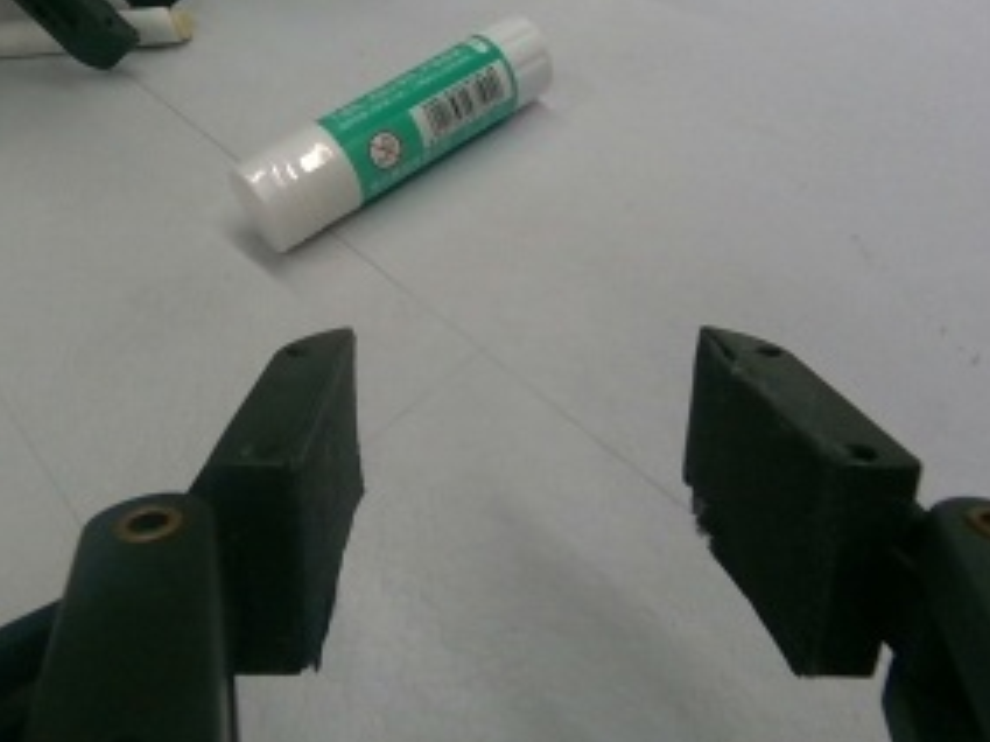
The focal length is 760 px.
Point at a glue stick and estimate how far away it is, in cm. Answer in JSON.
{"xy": [337, 162], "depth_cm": 19.6}
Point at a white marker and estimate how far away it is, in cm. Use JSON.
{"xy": [19, 40], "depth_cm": 28.5}
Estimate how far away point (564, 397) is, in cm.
17.0
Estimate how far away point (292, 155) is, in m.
0.20
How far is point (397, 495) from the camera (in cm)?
16.0
